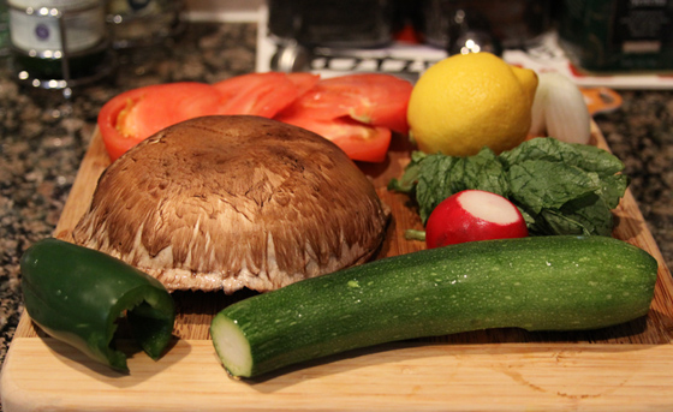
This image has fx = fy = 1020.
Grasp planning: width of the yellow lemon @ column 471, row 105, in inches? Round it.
My estimate is 3 inches.
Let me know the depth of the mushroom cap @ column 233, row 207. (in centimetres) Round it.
Roughly 47 centimetres from the viewpoint.
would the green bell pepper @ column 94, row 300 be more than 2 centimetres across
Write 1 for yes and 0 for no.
1
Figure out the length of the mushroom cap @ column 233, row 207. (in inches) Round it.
Looks like 5 inches.
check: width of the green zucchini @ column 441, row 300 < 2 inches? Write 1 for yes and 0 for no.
1
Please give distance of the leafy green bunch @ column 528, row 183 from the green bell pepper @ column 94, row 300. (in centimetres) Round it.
Estimated: 22 centimetres.
